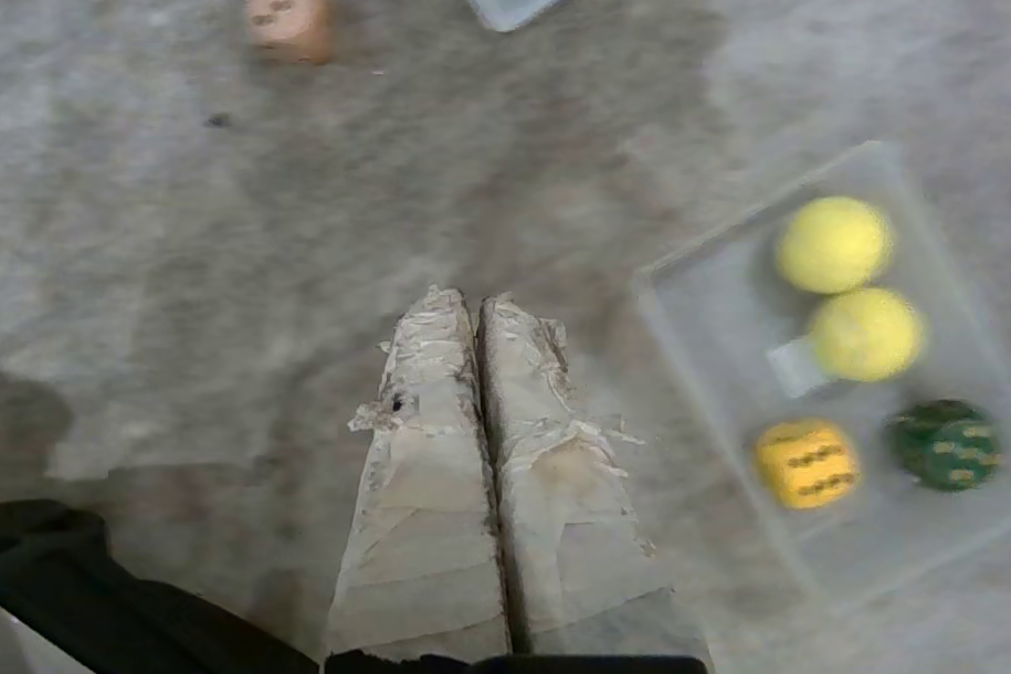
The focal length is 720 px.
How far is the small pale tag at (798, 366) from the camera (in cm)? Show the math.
True size ≈ 4.1 cm
Opposite edges: (787, 343), (811, 391)
Size in pixels = sqrt((811 - 787)^2 + (391 - 343)^2) = 54 px
Distance from the camera = focal length * true size / size in pixels = 720 * 4.1 / 54 = 54.7 cm
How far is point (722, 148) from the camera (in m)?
0.520
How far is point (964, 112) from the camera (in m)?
0.509
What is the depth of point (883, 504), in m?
0.523
